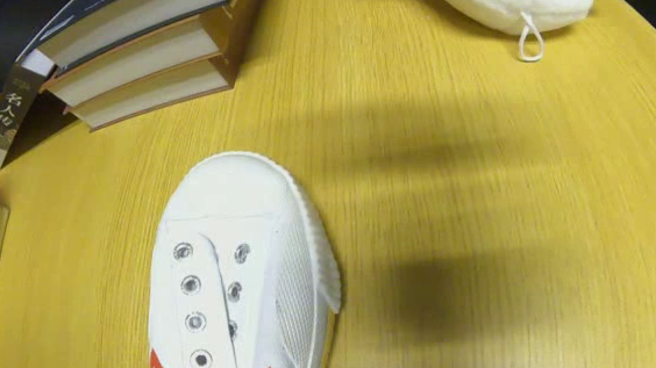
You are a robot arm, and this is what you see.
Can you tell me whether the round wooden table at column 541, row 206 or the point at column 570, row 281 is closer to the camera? point at column 570, row 281
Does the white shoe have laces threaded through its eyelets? No, the eyelets are empty.
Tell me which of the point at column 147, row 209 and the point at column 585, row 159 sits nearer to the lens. point at column 585, row 159
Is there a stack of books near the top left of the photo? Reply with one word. Yes
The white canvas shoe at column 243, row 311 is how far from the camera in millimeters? 144
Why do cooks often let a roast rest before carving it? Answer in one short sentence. Resting helps the meat keep more of its juices when it is cut.
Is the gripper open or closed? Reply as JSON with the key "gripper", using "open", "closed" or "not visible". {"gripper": "not visible"}
